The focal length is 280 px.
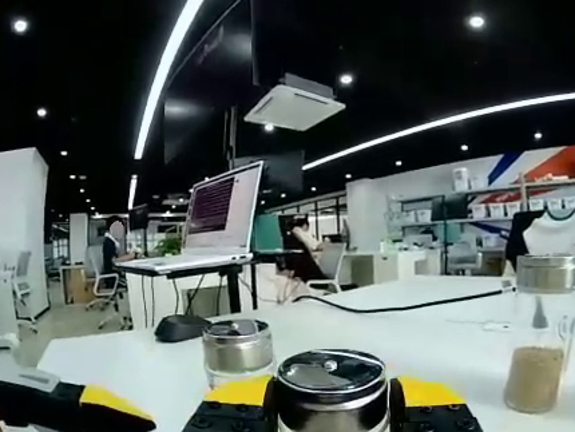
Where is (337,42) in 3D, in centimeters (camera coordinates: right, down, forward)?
(43.6, -184.8, 253.9)

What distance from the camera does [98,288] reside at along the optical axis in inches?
113.21

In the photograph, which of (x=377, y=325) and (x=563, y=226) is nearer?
(x=377, y=325)

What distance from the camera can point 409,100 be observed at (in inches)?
138.77

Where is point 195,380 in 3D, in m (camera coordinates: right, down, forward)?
(-0.105, 0.169, 0.254)

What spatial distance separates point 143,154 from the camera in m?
4.591

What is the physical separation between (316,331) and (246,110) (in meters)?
3.331

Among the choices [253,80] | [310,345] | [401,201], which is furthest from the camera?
[401,201]

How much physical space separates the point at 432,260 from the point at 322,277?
2.074m

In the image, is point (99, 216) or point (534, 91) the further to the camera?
point (99, 216)

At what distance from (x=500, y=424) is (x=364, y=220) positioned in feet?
17.790

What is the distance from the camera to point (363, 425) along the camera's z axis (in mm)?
79

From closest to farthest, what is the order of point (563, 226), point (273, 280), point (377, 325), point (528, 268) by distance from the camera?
1. point (528, 268)
2. point (377, 325)
3. point (563, 226)
4. point (273, 280)

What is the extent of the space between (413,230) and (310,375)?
5.430 meters

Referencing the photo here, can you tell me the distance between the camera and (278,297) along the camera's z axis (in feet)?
7.251

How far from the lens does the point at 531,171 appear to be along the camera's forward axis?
3452 mm

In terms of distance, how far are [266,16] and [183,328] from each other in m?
2.719

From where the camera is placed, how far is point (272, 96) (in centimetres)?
294.9

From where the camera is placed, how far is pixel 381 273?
330.1cm

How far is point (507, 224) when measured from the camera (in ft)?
12.136

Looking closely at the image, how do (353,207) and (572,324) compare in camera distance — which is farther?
(353,207)

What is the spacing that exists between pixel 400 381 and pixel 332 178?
5661mm

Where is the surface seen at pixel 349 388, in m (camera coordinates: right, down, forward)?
(0.020, 0.060, 0.084)
